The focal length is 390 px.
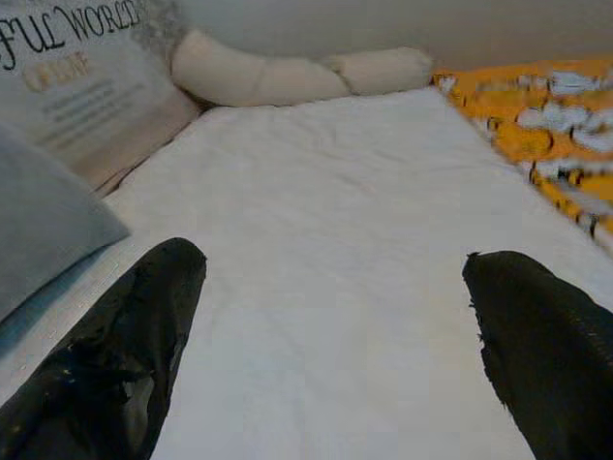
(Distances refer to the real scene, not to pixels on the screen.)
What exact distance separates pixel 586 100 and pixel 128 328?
3.545 feet

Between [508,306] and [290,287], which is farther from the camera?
[290,287]

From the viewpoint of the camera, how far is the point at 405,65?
3.694ft

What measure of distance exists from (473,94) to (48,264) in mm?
971

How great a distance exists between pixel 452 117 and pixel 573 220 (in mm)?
448

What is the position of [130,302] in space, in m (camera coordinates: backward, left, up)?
(-0.070, 0.031, -0.013)

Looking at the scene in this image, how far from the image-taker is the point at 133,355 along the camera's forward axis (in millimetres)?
66

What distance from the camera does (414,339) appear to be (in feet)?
1.235

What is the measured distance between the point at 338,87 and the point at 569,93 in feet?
1.896

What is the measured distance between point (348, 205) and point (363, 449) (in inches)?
14.54

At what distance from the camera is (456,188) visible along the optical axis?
2.021 ft

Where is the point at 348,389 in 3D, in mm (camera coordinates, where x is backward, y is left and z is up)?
(-338, -36, -137)

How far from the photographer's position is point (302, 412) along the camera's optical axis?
0.325 meters

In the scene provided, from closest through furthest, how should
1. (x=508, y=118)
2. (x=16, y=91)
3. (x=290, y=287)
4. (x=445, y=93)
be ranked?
(x=290, y=287) < (x=16, y=91) < (x=508, y=118) < (x=445, y=93)

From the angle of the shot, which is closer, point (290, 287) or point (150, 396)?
point (150, 396)

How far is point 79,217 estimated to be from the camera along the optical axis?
20.59 inches

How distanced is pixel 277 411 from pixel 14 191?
394mm

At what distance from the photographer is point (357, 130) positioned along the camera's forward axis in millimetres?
884

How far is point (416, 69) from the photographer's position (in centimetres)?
112.9

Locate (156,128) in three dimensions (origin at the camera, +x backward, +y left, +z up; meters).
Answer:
(-0.978, 0.376, 0.254)

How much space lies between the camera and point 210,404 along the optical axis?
1.106 feet

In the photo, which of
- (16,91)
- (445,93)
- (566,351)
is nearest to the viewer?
(566,351)

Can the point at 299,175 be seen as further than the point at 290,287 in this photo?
Yes
